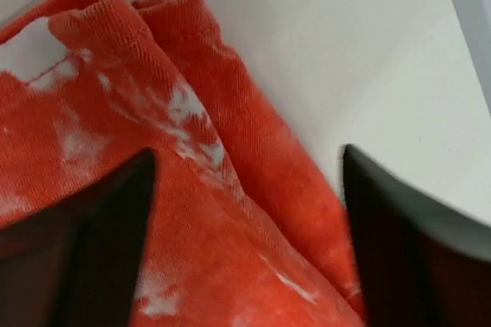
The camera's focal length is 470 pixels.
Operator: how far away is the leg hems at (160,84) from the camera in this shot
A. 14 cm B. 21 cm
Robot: A
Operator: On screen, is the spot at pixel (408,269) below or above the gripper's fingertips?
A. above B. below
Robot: B
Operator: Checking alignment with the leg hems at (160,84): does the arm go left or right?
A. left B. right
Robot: A
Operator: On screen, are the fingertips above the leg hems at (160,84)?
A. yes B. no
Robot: B
